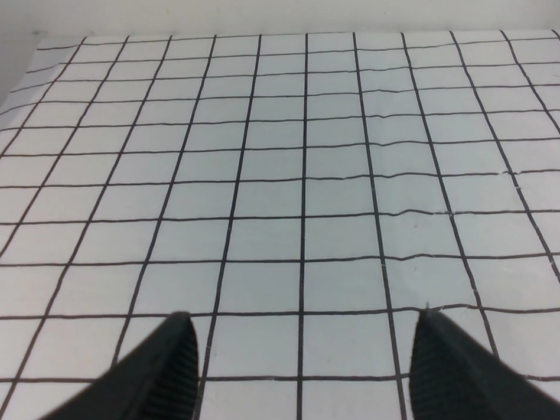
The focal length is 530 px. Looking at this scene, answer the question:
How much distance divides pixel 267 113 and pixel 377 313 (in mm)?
209

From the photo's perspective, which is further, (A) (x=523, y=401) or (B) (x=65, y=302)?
(B) (x=65, y=302)

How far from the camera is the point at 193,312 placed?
27.9 cm

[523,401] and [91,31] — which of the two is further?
[91,31]

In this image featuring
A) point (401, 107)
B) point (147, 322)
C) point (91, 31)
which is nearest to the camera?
point (147, 322)

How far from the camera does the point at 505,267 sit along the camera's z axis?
291 mm

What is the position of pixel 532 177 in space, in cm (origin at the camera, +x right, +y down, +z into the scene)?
(16.6, -2.1, 34.9)

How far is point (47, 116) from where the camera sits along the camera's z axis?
435 mm

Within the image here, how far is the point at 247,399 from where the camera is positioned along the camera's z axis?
0.788 feet

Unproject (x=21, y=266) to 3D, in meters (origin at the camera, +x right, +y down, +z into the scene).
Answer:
(-0.148, 0.033, 0.310)

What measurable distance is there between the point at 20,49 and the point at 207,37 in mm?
195

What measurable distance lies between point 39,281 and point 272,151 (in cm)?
17.4

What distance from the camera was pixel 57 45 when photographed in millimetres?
534

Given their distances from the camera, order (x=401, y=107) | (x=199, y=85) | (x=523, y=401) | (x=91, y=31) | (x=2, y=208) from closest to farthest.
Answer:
(x=523, y=401) → (x=2, y=208) → (x=401, y=107) → (x=199, y=85) → (x=91, y=31)

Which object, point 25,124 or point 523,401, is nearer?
point 523,401

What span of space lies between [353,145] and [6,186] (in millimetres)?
241

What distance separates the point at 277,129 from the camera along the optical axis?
16.03 inches

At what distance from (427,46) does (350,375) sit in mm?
356

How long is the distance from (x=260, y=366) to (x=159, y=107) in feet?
0.86

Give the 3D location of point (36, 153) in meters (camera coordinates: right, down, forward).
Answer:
(-0.177, -0.041, 0.395)

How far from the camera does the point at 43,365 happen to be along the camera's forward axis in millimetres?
260

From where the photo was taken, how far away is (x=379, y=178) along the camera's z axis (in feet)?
1.17

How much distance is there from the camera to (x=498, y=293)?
0.28 metres
